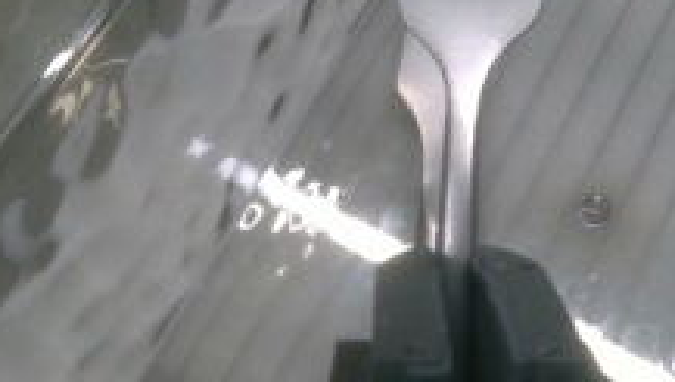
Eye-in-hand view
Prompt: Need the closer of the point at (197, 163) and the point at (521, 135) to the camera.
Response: The closer one is the point at (197, 163).

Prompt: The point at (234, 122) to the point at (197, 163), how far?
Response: roughly 0.012 m

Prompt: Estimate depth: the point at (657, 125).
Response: About 0.163 m.

